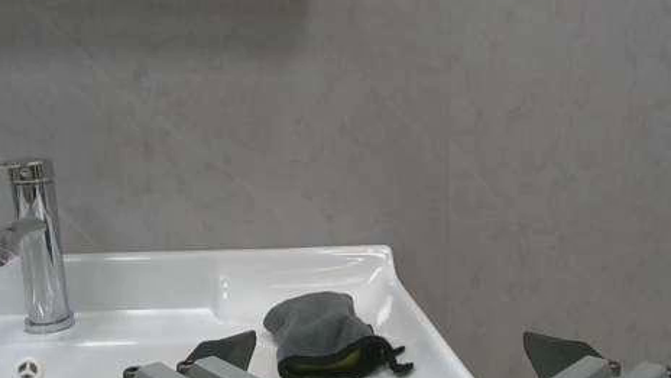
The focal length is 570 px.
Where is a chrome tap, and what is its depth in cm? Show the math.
Location: (31, 238)
Opposite edges: (8, 163), (31, 332)
Size in the image = sqrt((31 - 8)^2 + (332 - 163)^2) = 171 px
Real size: about 19.1 cm
Depth = focal length * real size / size in the image = 570 * 19.1 / 171 = 63.7 cm
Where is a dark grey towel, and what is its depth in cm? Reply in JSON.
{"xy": [327, 345], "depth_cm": 50.0}
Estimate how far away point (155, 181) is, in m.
0.699
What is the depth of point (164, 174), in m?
0.700
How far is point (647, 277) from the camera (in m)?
0.819
